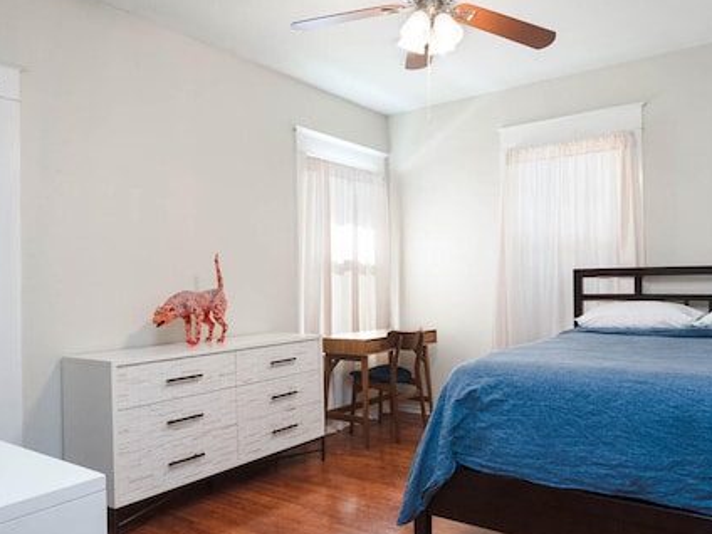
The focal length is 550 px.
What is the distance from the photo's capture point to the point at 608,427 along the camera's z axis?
1.69 meters

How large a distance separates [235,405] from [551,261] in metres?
2.37

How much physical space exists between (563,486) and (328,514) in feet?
4.26

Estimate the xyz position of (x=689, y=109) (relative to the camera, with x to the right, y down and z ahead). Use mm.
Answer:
(2168, -1022, 3348)

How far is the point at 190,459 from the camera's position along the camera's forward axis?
278 centimetres

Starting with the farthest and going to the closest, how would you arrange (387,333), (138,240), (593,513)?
(387,333)
(138,240)
(593,513)

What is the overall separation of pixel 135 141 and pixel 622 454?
283 cm

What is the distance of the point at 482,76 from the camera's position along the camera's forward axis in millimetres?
3919

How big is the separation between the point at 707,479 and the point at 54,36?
3315mm

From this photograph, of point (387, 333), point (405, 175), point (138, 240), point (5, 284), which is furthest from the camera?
point (405, 175)

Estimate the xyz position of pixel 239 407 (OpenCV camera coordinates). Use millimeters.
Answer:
(-613, 759, 3021)

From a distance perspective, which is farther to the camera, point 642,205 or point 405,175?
point 405,175

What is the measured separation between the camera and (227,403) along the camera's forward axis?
9.74 ft

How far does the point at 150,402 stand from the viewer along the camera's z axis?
264 cm

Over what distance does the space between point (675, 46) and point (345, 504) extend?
341 centimetres

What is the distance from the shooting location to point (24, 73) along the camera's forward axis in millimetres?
2759

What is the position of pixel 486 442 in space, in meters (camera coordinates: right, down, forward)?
(0.48, 0.65, 1.96)

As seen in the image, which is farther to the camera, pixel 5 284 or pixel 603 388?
pixel 5 284

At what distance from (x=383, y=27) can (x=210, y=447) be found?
8.18 ft

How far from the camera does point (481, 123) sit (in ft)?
14.2

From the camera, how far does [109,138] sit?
305cm

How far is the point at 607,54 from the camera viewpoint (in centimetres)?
347
